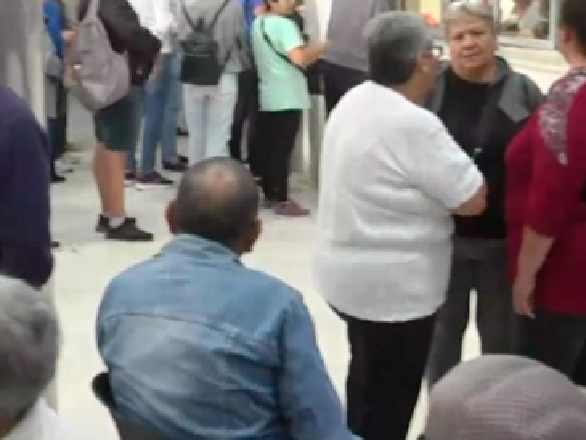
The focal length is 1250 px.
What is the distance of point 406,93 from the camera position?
3.03m

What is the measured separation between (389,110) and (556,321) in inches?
26.6

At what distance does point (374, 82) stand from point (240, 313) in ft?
3.44

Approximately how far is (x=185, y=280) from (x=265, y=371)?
0.21m

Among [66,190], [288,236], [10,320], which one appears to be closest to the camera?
[10,320]

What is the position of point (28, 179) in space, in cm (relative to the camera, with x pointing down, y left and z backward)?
(-8, 52, -243)

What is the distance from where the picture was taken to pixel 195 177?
2349mm

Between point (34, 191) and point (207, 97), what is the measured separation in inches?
200

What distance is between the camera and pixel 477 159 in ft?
10.6

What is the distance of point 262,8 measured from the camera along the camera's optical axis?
288 inches

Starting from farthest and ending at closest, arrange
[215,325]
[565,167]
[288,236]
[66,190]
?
[66,190] → [288,236] → [565,167] → [215,325]

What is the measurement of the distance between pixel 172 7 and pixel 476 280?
4.60 m

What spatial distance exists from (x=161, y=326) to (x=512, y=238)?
1.27 meters

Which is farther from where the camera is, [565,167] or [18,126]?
[565,167]

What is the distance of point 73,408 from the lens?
424cm

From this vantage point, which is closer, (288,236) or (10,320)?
(10,320)

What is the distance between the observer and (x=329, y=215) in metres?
3.08

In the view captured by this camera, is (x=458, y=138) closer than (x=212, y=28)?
Yes

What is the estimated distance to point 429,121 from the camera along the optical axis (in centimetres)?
293

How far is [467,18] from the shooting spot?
3.19 meters

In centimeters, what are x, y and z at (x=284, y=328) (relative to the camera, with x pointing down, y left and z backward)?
(19, 1, -218)

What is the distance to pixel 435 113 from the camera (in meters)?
3.33

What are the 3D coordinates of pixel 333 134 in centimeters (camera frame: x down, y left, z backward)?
(-21, -10, -307)
